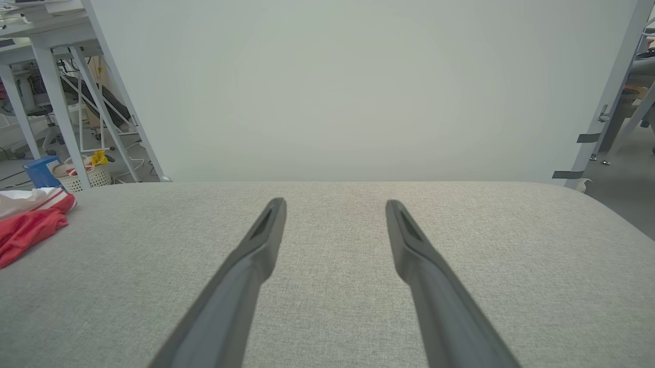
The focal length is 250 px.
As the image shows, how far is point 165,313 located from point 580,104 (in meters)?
0.78

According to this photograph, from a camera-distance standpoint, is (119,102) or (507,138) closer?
(507,138)

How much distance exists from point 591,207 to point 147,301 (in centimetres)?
60.6

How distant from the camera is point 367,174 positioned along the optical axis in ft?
2.21

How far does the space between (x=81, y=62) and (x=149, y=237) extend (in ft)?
4.47

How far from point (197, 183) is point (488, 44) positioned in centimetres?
64.6

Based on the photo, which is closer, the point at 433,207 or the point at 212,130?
the point at 433,207

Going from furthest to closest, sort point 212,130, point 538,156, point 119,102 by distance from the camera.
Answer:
point 119,102 > point 212,130 > point 538,156

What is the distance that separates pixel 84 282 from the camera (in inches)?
11.42

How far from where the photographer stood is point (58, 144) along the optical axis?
7.021 feet

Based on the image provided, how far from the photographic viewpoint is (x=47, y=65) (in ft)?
2.86

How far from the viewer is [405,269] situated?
0.08 metres

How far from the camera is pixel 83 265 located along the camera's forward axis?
317 mm

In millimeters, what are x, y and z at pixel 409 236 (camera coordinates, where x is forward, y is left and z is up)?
(85, -28, -18)

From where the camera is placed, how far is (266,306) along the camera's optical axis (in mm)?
245

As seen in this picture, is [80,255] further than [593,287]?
Yes

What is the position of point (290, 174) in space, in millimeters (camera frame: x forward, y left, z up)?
(726, 102, 25)

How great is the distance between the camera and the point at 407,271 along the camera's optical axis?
8.1 cm

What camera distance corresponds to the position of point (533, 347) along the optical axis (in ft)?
0.64

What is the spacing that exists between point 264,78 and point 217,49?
0.13 metres

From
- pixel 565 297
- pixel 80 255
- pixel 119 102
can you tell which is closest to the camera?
pixel 565 297

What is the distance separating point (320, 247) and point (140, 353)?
0.20 meters

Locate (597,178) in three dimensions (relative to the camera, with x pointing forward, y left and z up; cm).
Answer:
(115.3, -131.6, 2.3)
